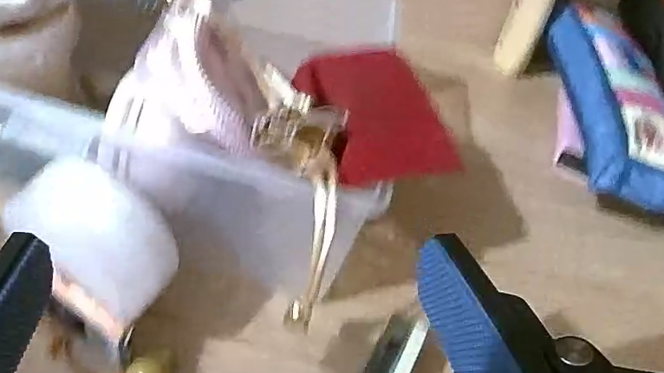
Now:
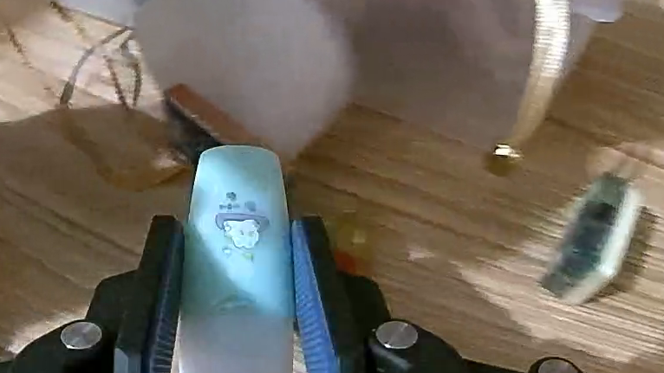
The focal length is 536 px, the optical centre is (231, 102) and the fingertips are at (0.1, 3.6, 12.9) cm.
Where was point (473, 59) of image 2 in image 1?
[272, 238]
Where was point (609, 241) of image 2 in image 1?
[396, 368]
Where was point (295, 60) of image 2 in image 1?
[127, 253]
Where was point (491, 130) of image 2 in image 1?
[290, 291]
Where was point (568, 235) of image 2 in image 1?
[367, 362]
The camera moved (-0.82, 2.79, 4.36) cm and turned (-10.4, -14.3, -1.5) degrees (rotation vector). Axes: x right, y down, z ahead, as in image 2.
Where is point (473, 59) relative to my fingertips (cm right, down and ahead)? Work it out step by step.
Same point in image 1: (272, 238)
Lens distortion: too large to triangulate
Depth by eye ≈ 14.4 cm
Right of the camera ≈ 7.0 cm
Down from the camera ≈ -1.3 cm
Offset = (right, down, depth) - fingertips = (7.0, -1.3, 14.4) - (0.1, 3.6, 12.9) = (6.9, -4.9, 1.5) cm
If I closed now, would that point be between the fingertips? no
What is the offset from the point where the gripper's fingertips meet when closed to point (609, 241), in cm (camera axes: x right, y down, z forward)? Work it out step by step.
Same point in image 1: (396, 368)
Lens distortion: too large to triangulate
Depth by eye ≈ 11.8 cm
Right of the camera ≈ 10.5 cm
Down from the camera ≈ 3.8 cm
Offset = (right, down, depth) - fingertips = (10.5, 3.8, 11.8) - (0.1, 3.6, 12.9) = (10.4, 0.2, -1.1) cm
If I closed now, would that point be between the fingertips? no
